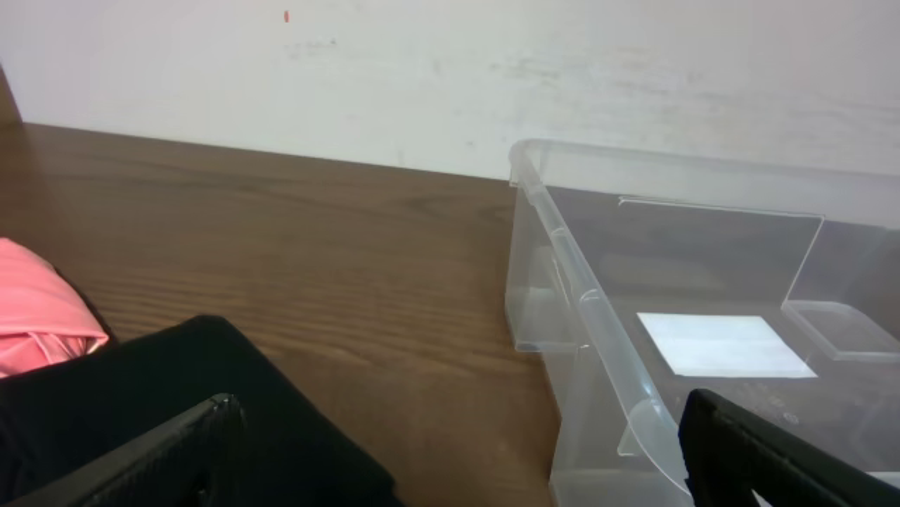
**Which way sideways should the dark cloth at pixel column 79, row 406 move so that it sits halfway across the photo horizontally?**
right

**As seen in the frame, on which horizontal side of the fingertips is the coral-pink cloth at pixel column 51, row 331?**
left

